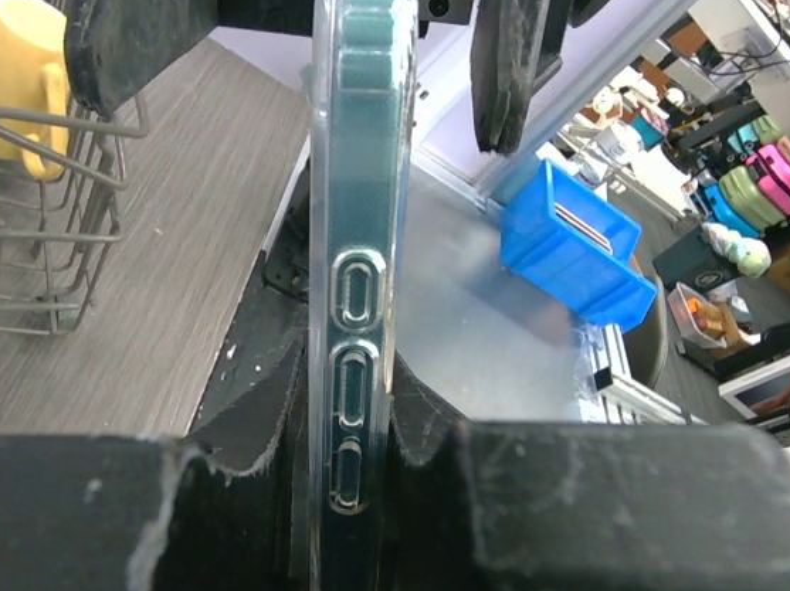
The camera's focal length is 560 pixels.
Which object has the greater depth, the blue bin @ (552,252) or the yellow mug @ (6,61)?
blue bin
